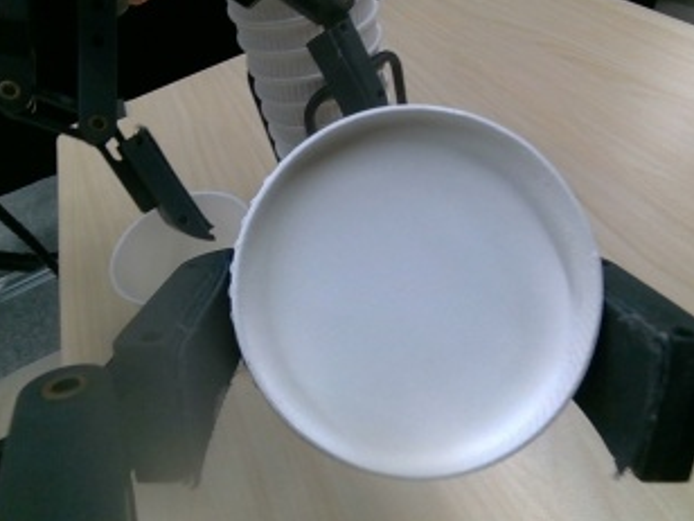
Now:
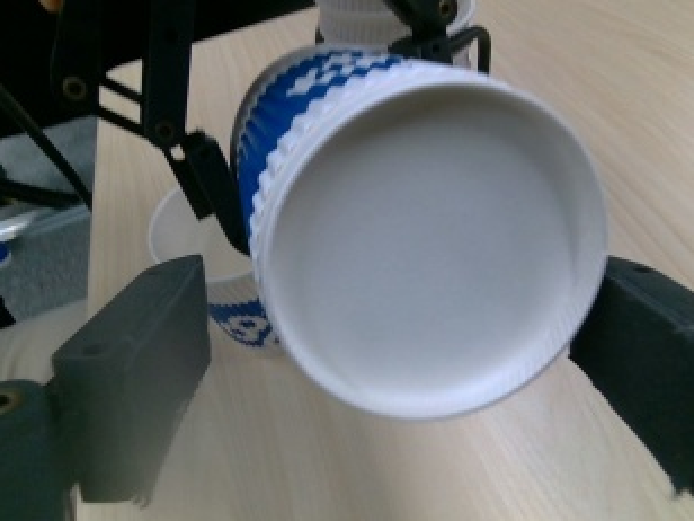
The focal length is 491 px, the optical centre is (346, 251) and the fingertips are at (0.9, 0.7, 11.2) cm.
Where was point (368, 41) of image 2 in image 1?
[296, 74]
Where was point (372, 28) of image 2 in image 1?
[298, 62]
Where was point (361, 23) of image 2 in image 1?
[288, 60]
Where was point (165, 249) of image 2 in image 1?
[131, 283]
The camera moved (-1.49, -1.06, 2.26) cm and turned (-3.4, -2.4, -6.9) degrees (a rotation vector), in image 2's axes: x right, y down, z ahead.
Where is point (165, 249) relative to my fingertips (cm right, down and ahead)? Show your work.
Match in image 1: (131, 283)
Lens distortion: small
Without the rotation = (131, 283) rotated by (3.4, 2.4, 6.9) degrees = (155, 229)
Parallax in y = 229 - 249 = -20 px
Pixels from centre = 229 - 251 = -22 px
Depth = (focal length × move down - pixels from centre × move ahead) / parallax = (491 × (-1.06) - (-22) × 2.26) / (-20) = (-520.46 - (-49.72)) / (-20) = -470.74 / (-20) = 23.5 cm
Right of the camera = (x - centre x) × depth / focal length = (165 - 346) × 23.5 / 491 = -8.7 cm
Down from the camera = (y - centre y) × depth / focal length = (249 - 251) × 23.5 / 491 = -0.1 cm
Offset = (right, down, depth) - fingertips = (-8.7, -0.1, 23.5) - (0.9, 0.7, 11.2) = (-9.6, -0.8, 12.3) cm
Between the fingers? no
